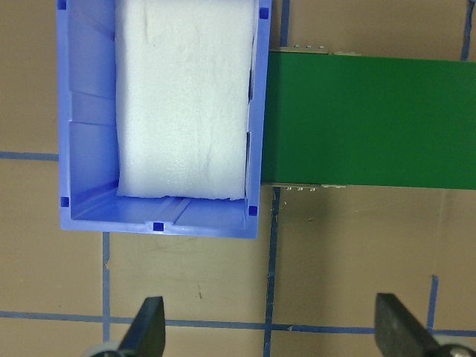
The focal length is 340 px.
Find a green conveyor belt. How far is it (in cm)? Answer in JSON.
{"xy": [351, 120], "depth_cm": 40.2}
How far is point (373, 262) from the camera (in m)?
0.50
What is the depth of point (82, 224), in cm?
34.8
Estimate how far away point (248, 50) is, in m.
0.43
